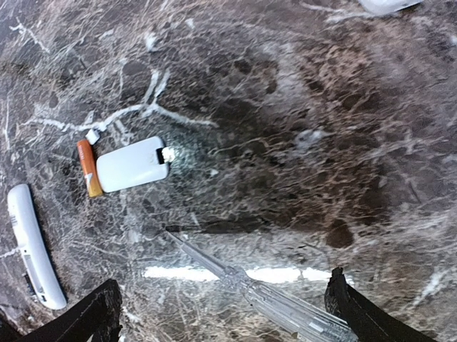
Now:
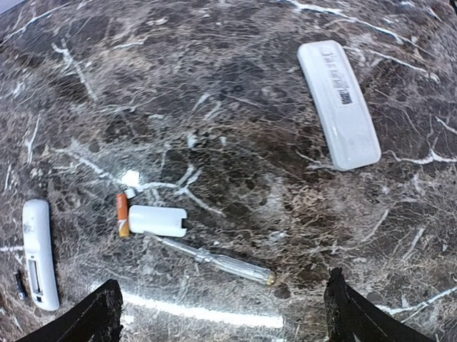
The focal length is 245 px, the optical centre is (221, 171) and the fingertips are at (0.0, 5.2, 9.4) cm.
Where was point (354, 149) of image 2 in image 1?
out of view
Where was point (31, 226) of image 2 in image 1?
[14, 217]
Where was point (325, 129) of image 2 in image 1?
out of view
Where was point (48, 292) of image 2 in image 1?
[49, 288]
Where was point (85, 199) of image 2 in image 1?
[55, 165]
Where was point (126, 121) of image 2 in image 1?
[77, 56]
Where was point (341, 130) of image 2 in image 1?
out of view
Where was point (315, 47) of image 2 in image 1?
out of view
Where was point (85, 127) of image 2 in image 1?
[43, 84]
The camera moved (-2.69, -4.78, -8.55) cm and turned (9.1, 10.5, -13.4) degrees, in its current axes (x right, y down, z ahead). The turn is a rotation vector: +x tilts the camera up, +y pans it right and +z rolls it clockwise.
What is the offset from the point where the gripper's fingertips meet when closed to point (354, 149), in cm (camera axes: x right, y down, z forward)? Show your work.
In image 1: out of view, so can't triangulate
Depth by eye ≈ 19.5 cm
Right of the camera ≈ 11.8 cm
Down from the camera ≈ -2.0 cm
From the fingertips = (right, down, depth) - fingertips = (11.8, -2.0, 19.5) - (0.0, 5.2, 9.4) = (11.8, -7.2, 10.1) cm
Between the fingers? no
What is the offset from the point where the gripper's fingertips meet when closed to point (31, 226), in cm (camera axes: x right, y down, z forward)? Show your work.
In image 1: (14, 217)
Lens distortion: too large to triangulate
Depth by eye ≈ 22.7 cm
Right of the camera ≈ -22.9 cm
Down from the camera ≈ 6.7 cm
From the fingertips = (right, down, depth) - fingertips = (-22.9, 6.7, 22.7) - (0.0, 5.2, 9.4) = (-22.9, 1.5, 13.3) cm
Between the fingers? no
